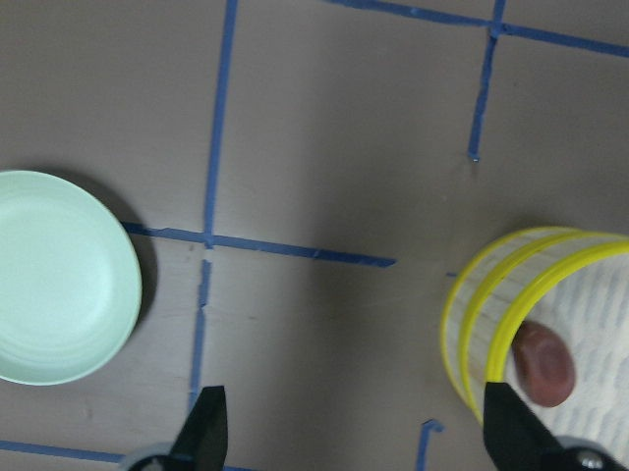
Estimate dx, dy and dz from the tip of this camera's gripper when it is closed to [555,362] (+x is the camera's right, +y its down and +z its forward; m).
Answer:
(0.170, 0.039, 0.189)

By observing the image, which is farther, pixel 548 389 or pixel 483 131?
pixel 483 131

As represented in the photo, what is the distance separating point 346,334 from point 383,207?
0.13m

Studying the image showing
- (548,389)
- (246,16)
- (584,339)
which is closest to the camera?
(548,389)

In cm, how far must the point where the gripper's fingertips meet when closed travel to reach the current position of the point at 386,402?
33.8

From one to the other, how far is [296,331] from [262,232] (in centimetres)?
10.6

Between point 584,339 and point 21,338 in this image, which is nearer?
point 584,339

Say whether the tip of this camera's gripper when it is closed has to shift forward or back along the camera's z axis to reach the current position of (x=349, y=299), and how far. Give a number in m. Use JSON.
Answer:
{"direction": "forward", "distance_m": 0.299}

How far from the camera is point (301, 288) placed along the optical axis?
45.7 centimetres

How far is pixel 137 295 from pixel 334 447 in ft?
0.84

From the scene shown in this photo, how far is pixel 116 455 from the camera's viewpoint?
0.47 metres

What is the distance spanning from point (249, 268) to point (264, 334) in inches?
2.72

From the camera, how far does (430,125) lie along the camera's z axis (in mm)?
442

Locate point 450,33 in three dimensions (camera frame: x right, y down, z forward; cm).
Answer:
(12.7, -19.4, 43.3)

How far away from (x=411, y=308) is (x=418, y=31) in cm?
26.9

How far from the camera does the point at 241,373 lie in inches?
18.30

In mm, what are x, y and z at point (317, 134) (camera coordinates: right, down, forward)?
(1, -99, 441)

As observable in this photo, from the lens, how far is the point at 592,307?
14.79 inches

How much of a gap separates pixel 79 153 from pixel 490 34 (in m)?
0.41

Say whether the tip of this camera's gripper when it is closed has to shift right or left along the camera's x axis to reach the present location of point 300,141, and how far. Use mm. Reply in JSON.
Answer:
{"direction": "left", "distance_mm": 29}

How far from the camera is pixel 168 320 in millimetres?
456

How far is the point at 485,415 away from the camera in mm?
148

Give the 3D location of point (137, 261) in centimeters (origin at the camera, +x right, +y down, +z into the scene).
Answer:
(-16.8, 2.3, 42.5)

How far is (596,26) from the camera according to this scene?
17.21 inches

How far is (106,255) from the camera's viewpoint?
0.44 meters

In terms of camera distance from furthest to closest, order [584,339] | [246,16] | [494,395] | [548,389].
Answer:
[246,16] > [584,339] > [548,389] > [494,395]
